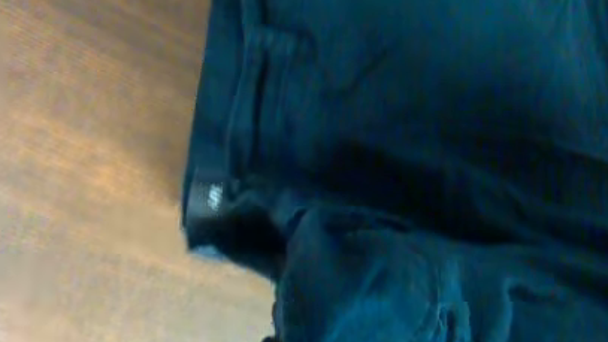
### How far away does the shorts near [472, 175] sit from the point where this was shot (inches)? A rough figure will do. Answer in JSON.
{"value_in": 13}

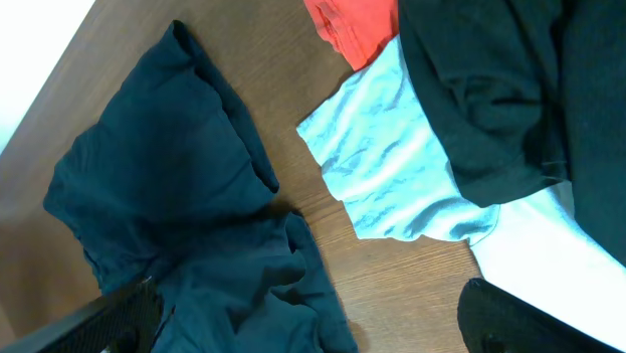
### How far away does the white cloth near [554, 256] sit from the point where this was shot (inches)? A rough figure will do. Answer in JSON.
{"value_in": 10}

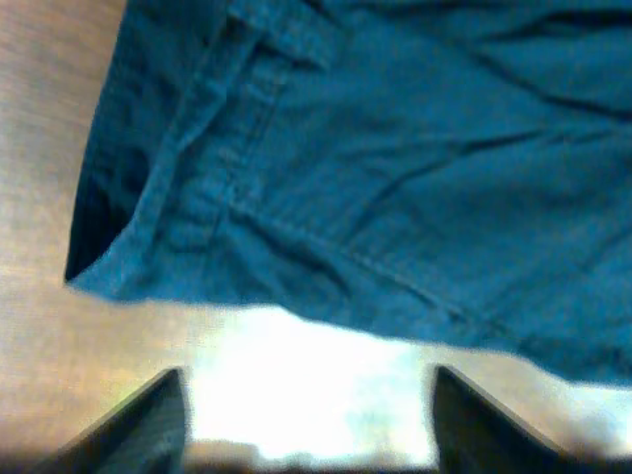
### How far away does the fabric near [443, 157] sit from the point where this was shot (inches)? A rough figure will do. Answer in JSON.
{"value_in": 7}

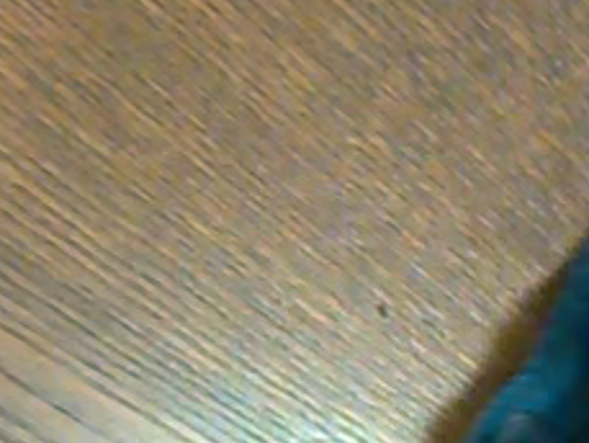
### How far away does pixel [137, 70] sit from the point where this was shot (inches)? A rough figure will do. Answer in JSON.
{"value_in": 6}

